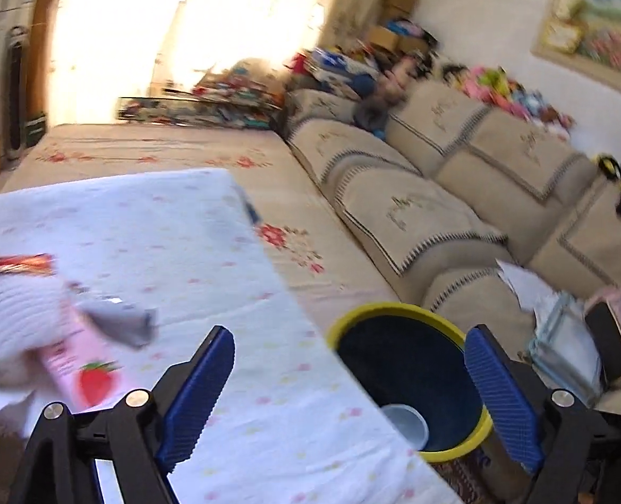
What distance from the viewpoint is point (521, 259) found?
1234 millimetres

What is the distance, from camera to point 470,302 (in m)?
0.886

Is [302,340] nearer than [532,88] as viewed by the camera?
Yes

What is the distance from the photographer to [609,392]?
58.9cm

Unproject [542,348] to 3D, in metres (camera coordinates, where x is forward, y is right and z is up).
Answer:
(0.670, 0.596, -0.259)

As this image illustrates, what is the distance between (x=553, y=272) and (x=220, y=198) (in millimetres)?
1302

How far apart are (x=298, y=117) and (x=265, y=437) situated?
6.837ft

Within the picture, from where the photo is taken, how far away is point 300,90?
6.872ft

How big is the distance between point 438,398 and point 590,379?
1.880 ft

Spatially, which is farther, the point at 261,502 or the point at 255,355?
the point at 255,355

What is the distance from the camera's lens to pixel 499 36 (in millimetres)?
1537

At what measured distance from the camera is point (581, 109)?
114.8 cm

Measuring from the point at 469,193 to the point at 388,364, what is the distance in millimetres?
1315

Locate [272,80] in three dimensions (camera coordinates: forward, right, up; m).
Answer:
(2.522, -0.353, 1.460)

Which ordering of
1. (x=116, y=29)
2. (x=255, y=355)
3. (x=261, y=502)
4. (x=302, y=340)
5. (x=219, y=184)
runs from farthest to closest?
(x=116, y=29), (x=219, y=184), (x=302, y=340), (x=255, y=355), (x=261, y=502)

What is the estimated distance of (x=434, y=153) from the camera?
1748 millimetres

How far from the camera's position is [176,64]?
2205 millimetres
